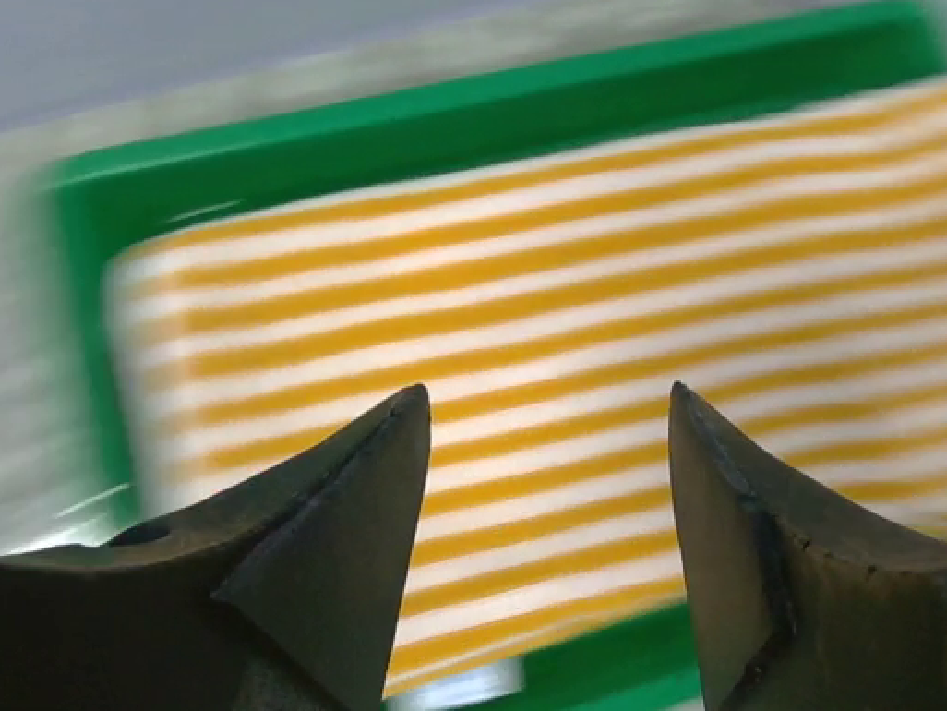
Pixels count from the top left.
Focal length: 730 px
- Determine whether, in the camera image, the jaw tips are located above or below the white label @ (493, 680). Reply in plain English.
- The jaw tips appear above the white label @ (493, 680) in the camera image.
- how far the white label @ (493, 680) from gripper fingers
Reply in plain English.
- I'd put it at 18.0 cm.
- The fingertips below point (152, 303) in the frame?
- Yes.
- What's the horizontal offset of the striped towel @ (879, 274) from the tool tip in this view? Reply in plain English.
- Estimate: 13.7 cm to the right.
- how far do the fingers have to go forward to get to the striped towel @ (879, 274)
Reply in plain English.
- 13.3 cm from the fingertips.
